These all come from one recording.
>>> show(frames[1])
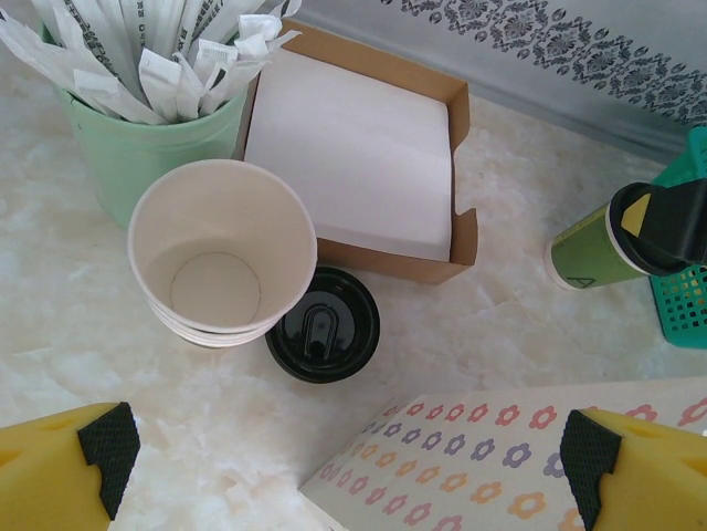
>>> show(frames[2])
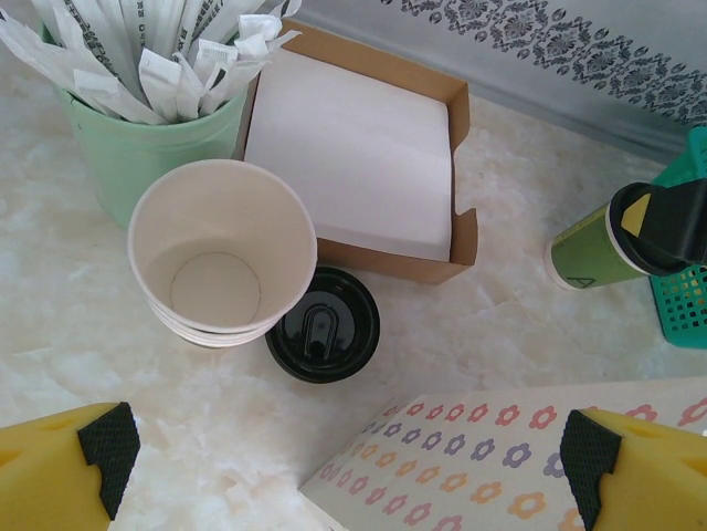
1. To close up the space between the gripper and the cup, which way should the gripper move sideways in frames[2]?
Right
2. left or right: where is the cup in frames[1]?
Right
